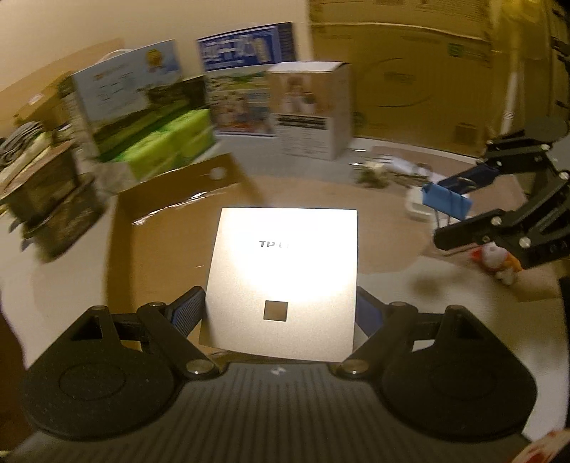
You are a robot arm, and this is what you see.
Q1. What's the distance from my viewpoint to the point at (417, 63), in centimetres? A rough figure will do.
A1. I'd estimate 41 cm.

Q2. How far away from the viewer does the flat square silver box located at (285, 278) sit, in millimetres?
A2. It's roughly 139 mm from the lens.

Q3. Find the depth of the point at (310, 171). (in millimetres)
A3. Close to 488 mm.

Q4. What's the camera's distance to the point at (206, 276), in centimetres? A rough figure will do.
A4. About 32 cm.

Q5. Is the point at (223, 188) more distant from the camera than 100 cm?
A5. No

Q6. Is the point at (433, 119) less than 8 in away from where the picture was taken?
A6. No

